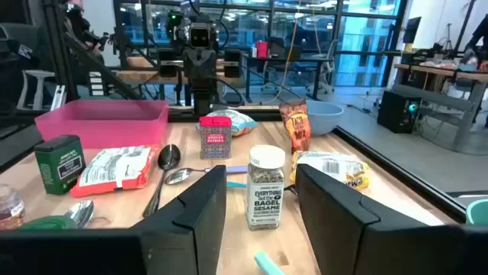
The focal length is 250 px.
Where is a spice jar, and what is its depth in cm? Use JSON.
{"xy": [267, 157], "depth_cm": 30.4}
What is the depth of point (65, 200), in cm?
37.7
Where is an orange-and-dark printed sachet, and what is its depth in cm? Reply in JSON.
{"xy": [293, 111], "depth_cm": 55.4}
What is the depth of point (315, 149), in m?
0.60
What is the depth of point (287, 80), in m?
4.96
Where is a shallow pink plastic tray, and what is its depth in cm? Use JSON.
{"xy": [110, 123], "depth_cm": 51.7}
